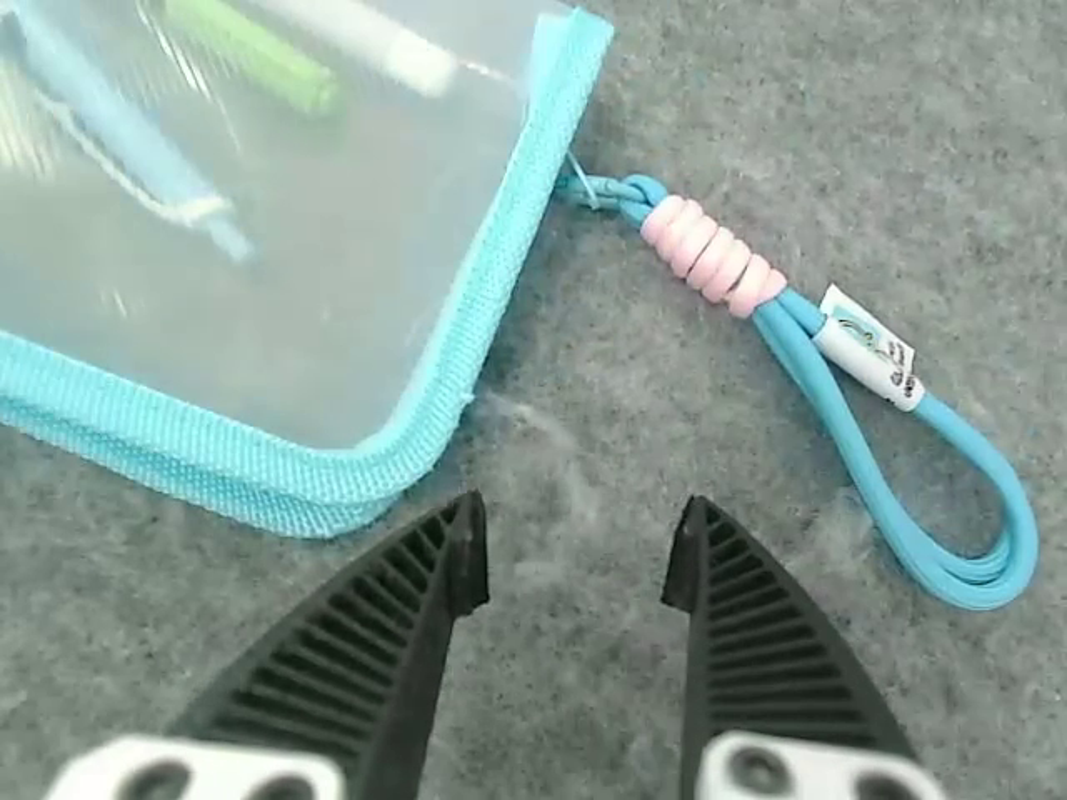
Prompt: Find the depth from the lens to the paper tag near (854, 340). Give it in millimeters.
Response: 176 mm

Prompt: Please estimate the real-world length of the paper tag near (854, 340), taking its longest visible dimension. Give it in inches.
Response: 1.1 in

